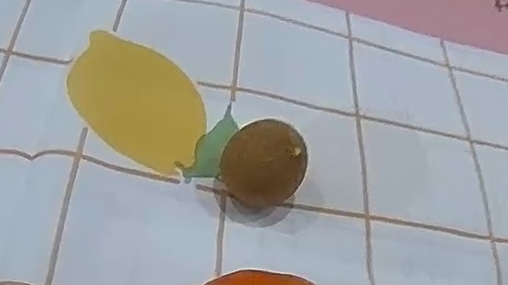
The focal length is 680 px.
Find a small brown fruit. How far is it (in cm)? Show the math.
Pixel: (263, 164)
Endpoints: (237, 199), (292, 126)
Size in pixels = √((292 − 237)² + (199 − 126)²) = 91 px
True size ≈ 2.8 cm
Depth = focal length × true size / size in pixels = 680 × 2.8 / 91 = 20.9 cm
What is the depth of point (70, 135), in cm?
21.5
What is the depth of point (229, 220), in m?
0.213
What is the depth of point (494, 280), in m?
0.224
